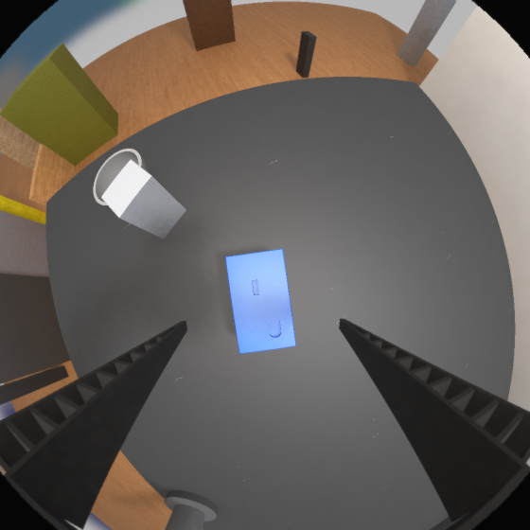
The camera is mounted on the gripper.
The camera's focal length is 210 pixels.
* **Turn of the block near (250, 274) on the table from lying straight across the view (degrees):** 82°
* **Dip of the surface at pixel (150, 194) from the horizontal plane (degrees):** 90°
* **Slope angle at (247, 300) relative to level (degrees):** 0°
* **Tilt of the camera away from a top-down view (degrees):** 5°
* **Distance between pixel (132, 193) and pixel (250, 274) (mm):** 110 millimetres
